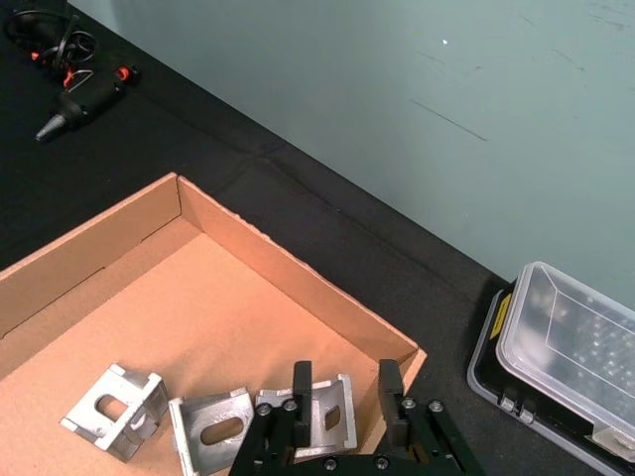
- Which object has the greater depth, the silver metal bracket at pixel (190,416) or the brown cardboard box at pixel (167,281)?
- the brown cardboard box
